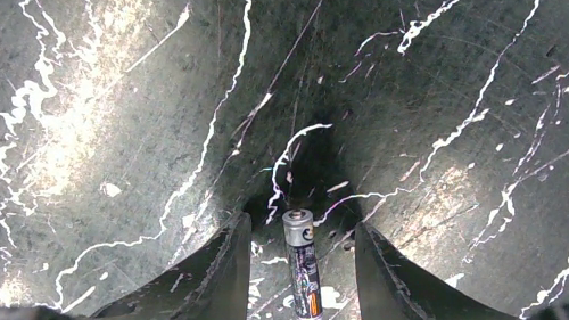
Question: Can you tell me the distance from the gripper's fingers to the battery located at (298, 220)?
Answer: 9 millimetres

